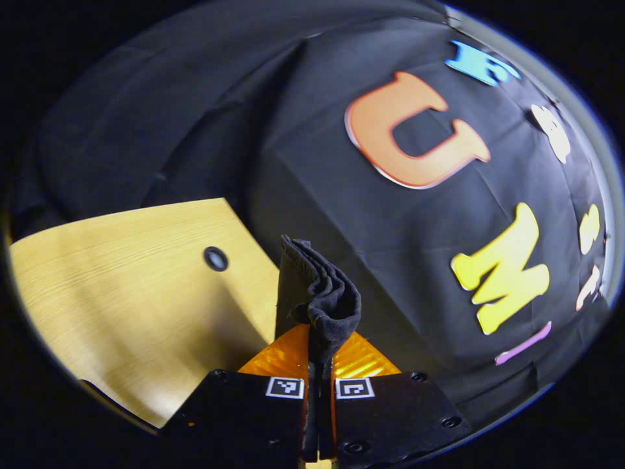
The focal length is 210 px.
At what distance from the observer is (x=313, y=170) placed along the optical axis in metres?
0.44

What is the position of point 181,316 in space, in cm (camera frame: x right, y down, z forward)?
(-20.2, 13.9, 24.8)

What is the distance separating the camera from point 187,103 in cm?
35.5

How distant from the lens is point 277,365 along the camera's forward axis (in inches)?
3.12

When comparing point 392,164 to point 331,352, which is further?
point 392,164

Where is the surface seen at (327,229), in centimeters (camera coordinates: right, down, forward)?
(3.3, -1.3, 46.6)

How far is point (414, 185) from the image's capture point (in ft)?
1.32

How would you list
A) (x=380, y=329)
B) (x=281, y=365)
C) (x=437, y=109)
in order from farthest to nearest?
(x=380, y=329)
(x=437, y=109)
(x=281, y=365)

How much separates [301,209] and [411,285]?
33.1 centimetres

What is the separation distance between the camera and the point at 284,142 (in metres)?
0.44

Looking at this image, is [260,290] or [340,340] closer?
[340,340]

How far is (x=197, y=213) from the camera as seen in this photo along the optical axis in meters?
0.43

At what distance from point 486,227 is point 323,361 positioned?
0.51 meters

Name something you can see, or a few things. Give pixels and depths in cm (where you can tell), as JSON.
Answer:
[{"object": "wrinkled black cloth wall", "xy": [204, 143], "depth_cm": 47.4}, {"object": "table", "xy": [125, 286]}, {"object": "jeans", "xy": [318, 293]}]

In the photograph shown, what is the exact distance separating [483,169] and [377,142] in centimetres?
27.4

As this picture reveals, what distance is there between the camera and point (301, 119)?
0.42 metres

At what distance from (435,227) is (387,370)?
0.42 metres

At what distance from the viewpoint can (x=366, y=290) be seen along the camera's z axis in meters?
0.48
